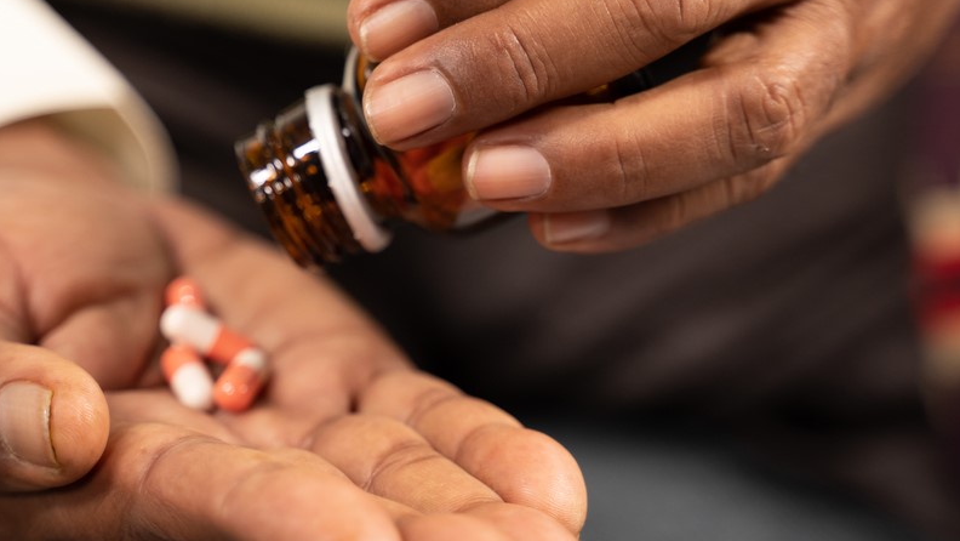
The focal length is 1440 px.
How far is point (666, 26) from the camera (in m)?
0.233
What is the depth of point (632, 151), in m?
0.236
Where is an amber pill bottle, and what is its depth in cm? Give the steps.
Position in the image: (370, 176)
Endpoints: (256, 198), (706, 46)
Span in pixels = sqrt((706 - 256)**2 + (198 - 46)**2) = 475 px
Physical span ~ 8.5 cm
Depth = focal length * physical span / span in pixels = 1440 * 8.5 / 475 = 25.8 cm
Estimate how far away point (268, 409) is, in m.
0.264
